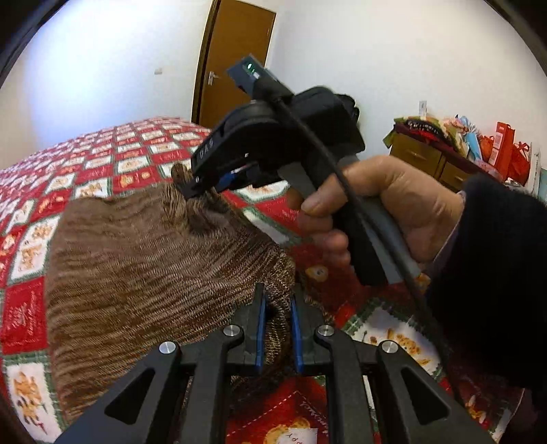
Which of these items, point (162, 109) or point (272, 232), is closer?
point (272, 232)

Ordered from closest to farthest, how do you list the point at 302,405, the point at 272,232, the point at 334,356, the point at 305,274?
the point at 334,356 → the point at 302,405 → the point at 305,274 → the point at 272,232

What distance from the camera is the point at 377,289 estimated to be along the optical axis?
0.16 m

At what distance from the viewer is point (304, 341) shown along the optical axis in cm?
7.1

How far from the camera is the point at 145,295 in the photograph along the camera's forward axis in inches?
4.32

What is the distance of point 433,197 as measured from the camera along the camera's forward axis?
9.7cm

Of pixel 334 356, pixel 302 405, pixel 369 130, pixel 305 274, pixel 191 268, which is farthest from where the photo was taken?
pixel 369 130

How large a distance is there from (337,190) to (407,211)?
45 millimetres

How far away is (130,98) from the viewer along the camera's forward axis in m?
1.32

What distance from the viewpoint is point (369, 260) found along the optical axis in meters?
0.12

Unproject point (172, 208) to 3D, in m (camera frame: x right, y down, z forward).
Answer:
(-0.103, -0.027, 0.192)

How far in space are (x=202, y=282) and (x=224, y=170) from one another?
0.08 metres

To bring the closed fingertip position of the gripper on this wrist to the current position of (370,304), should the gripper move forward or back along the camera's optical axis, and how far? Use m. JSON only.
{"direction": "forward", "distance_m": 0.021}

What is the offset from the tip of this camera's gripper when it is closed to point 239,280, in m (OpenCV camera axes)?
(-0.023, -0.005, 0.002)

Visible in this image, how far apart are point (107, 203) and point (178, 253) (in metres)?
0.13

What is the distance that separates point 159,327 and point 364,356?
10.6 centimetres

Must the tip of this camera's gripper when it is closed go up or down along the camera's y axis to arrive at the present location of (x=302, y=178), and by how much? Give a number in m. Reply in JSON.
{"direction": "up", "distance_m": 0.073}

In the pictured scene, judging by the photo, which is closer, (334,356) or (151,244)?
(334,356)

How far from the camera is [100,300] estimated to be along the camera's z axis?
9.0 cm

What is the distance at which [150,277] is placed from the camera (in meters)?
0.12

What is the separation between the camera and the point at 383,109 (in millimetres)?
1310

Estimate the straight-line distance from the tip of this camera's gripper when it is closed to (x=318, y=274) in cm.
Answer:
5.9

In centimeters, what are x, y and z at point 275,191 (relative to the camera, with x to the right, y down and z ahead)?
(0.0, -6.8, 32.2)

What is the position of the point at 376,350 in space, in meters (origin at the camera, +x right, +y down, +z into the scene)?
(0.037, 0.043, 0.063)

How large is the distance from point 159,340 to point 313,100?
0.16 meters

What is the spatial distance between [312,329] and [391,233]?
0.08 metres
